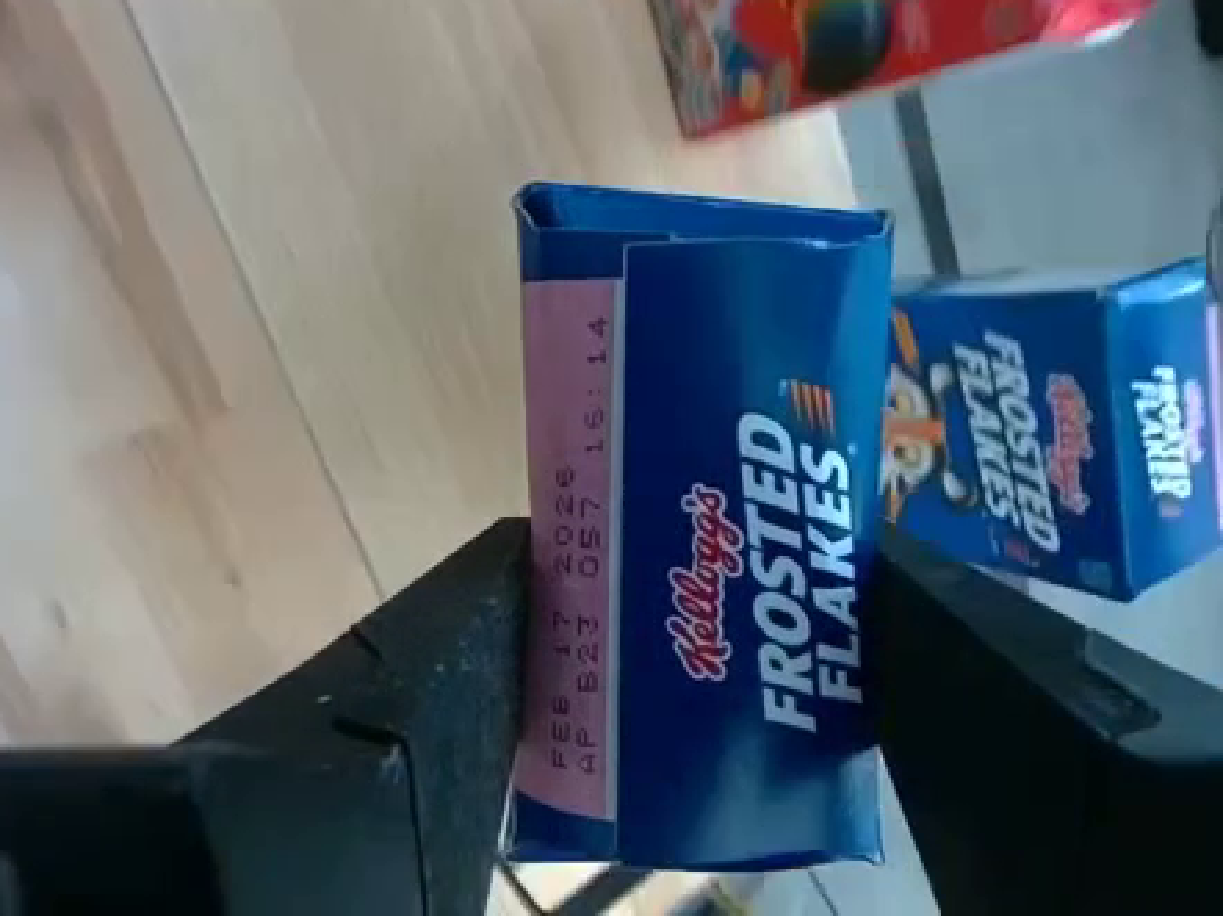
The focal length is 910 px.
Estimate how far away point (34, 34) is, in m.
0.309
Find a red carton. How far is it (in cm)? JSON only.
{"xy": [812, 6], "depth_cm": 21.5}
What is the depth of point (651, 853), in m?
0.091
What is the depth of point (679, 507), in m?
0.088
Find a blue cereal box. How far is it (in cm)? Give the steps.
Pixel: (701, 303)
Endpoints: (534, 526), (875, 532)
Size in the image = sqrt((875 - 534)^2 + (532 - 526)^2) = 341 px
True size ≈ 3.4 cm
Distance = focal length * true size / size in the image = 910 * 3.4 / 341 = 9.1 cm
